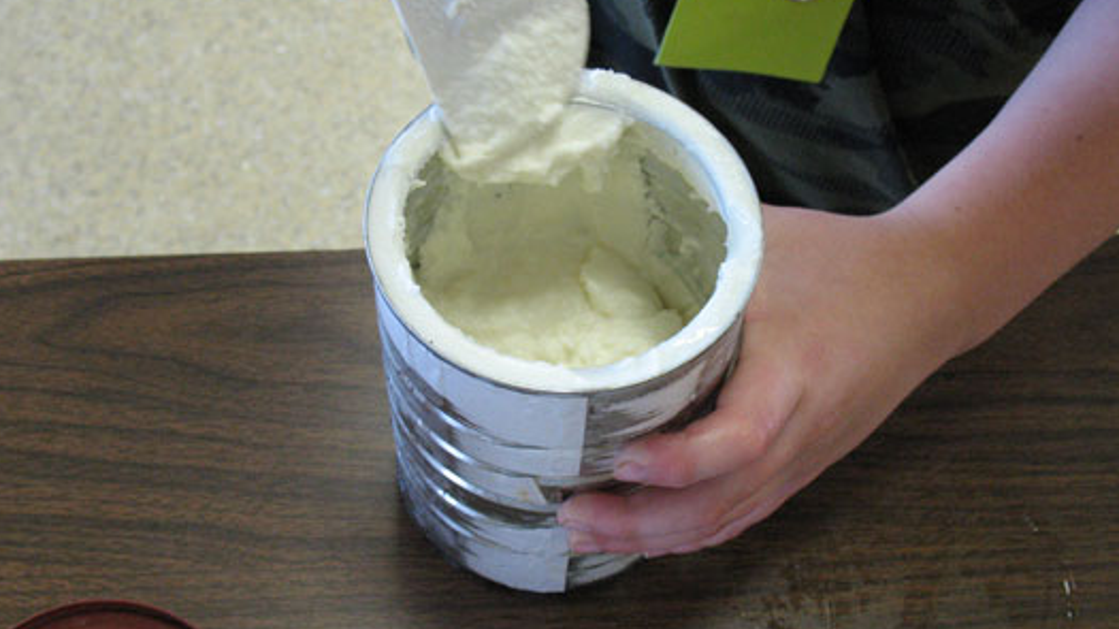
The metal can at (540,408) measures 0.139 metres across.
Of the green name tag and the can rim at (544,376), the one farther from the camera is the green name tag.
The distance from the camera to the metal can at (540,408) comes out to 0.608 metres.
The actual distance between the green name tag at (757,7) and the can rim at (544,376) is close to 0.243 metres.
